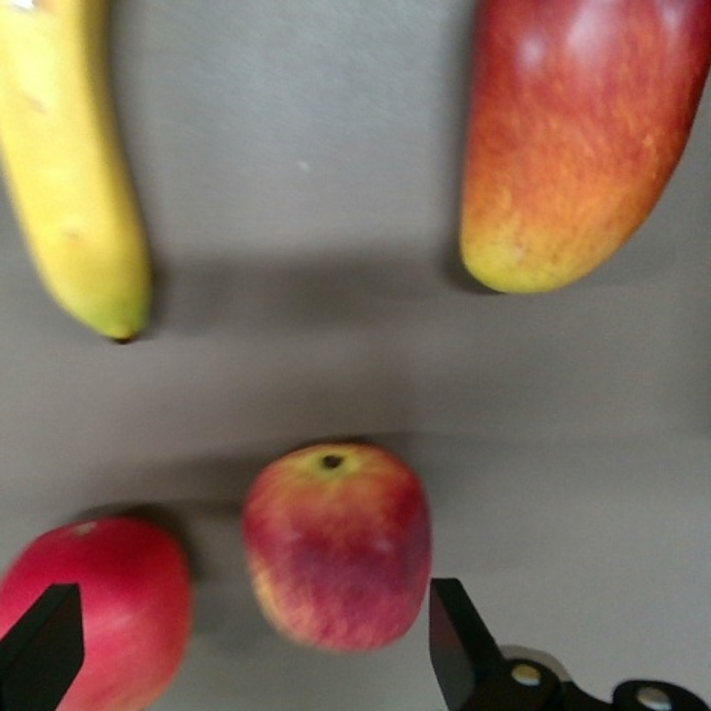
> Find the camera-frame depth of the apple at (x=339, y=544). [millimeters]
196 mm
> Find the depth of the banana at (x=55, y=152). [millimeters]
178 mm
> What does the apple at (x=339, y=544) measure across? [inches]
2.6 in
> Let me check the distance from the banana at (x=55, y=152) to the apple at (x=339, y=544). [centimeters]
15.3 cm
